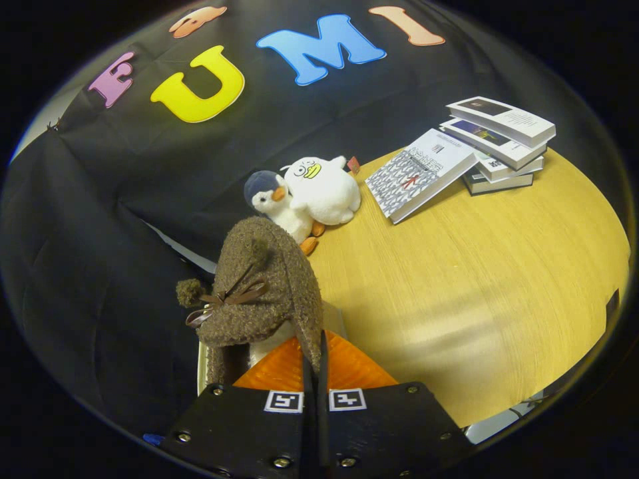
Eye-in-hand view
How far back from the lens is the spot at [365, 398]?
roughly 0.060 meters

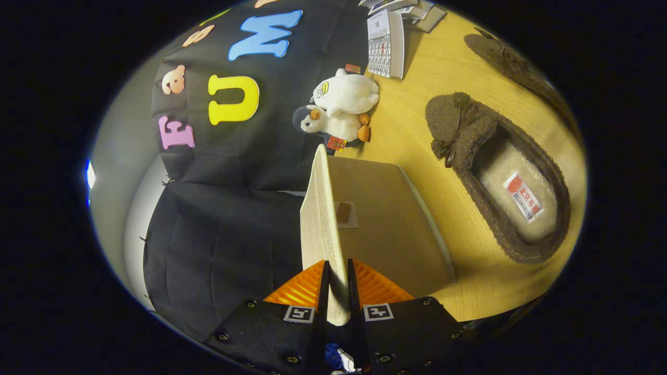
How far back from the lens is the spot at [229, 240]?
roughly 0.825 meters

